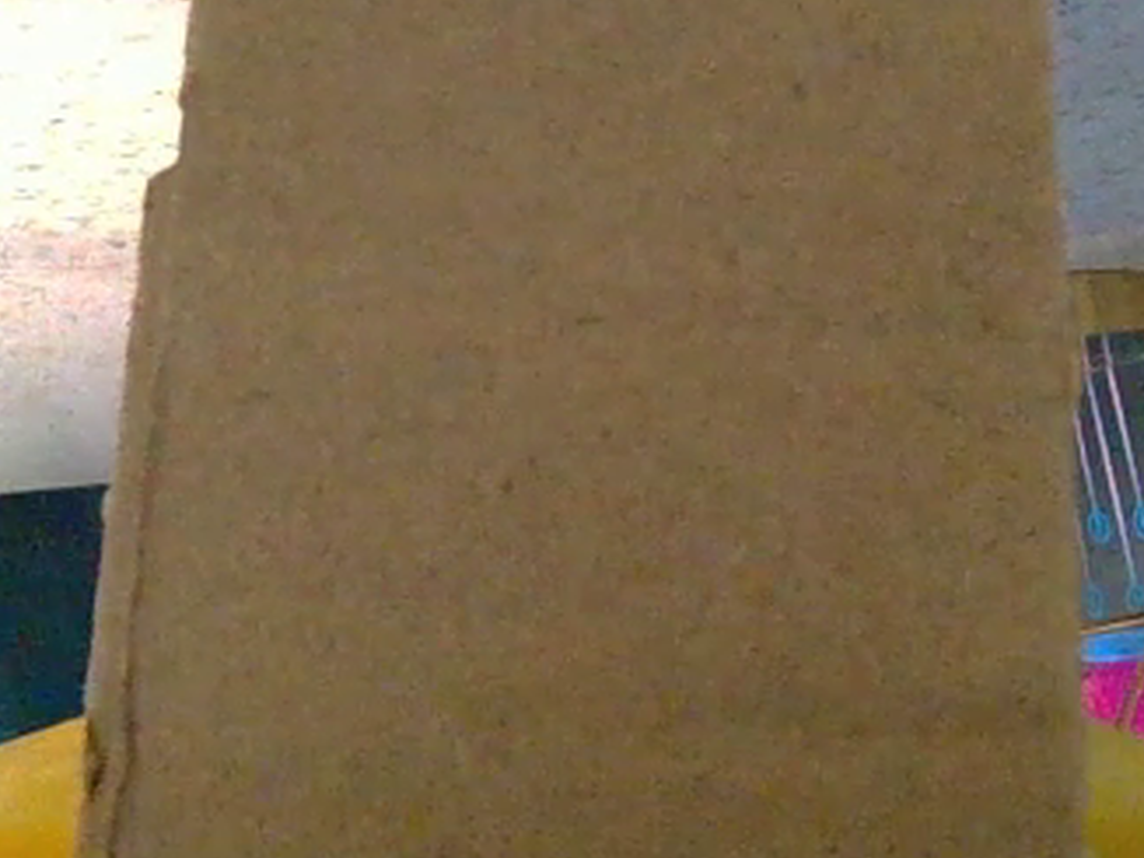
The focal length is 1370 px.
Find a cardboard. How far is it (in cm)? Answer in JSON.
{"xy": [585, 681], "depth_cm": 5.4}
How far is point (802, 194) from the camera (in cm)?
5.9
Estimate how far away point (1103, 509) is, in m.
0.723
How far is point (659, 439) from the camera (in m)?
0.056
